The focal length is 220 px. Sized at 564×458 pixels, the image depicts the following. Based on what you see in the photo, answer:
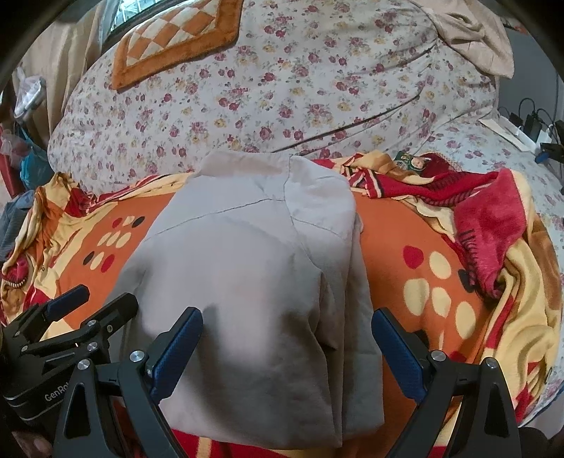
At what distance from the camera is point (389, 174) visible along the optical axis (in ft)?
1.072

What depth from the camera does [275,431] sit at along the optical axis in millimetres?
74

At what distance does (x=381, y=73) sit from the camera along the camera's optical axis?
334mm

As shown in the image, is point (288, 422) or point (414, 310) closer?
point (288, 422)

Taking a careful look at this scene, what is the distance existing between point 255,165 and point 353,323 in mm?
208

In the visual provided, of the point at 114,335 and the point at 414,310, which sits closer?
the point at 114,335

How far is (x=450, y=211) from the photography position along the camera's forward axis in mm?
254

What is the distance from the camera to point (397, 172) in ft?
1.065

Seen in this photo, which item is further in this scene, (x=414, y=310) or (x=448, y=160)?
(x=448, y=160)

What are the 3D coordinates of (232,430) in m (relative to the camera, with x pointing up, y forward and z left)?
(-0.086, 0.074, 0.025)

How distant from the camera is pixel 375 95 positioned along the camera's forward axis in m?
0.345

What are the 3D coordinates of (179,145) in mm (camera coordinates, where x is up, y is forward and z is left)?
(237, 415, 240)

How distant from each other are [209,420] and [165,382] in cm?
3.8

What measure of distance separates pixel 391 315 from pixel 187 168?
491 mm

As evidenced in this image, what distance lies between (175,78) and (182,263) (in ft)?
1.702

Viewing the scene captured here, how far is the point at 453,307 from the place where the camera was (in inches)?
6.36

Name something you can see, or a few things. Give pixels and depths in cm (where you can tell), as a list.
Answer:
- orange checked cushion (169, 42)
- large floral duvet (282, 88): 36.7 cm

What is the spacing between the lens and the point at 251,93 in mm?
378
